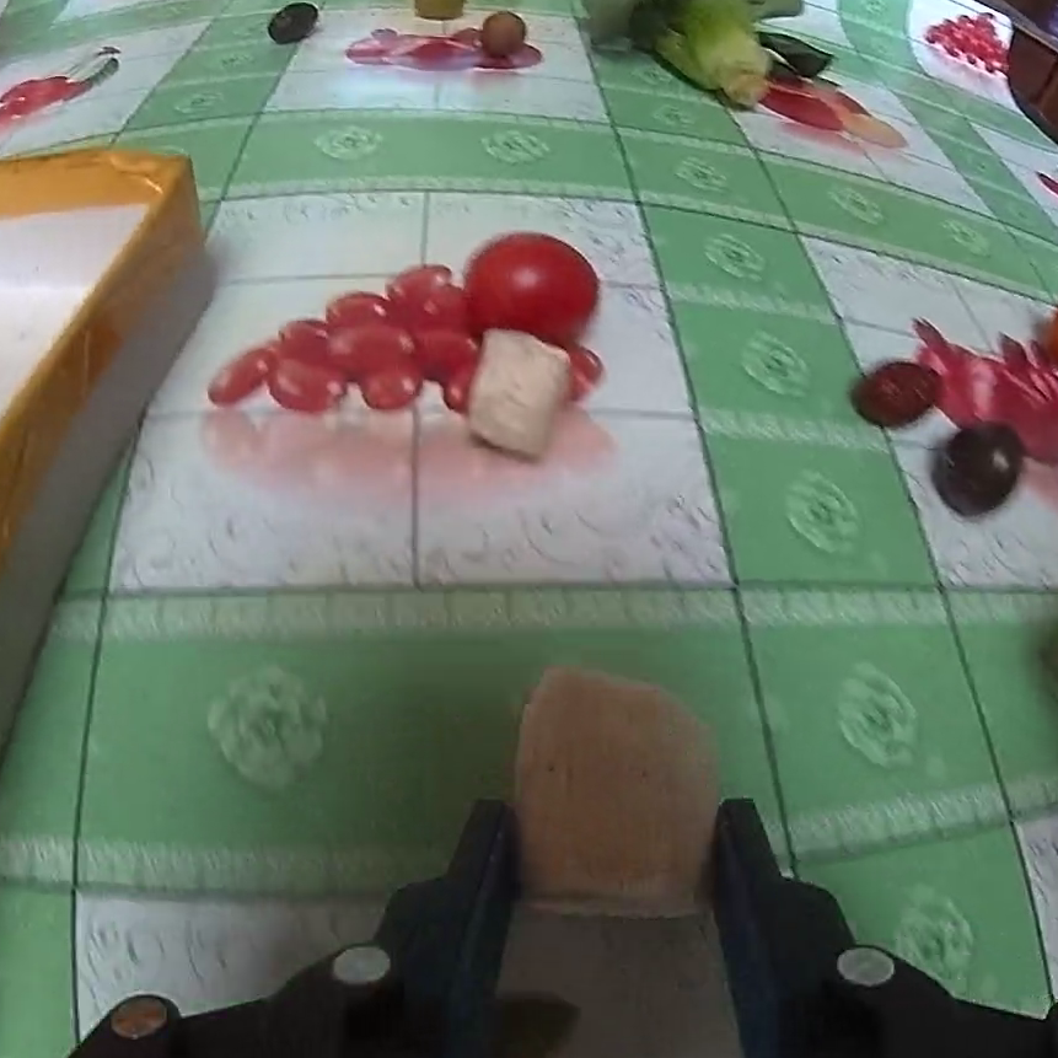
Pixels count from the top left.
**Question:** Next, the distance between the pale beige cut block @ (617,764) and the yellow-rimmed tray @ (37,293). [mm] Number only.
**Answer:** 207

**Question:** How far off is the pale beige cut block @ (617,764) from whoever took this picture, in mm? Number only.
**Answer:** 104

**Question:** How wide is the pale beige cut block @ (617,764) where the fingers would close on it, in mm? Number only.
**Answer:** 29

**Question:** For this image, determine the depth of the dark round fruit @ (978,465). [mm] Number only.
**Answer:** 176

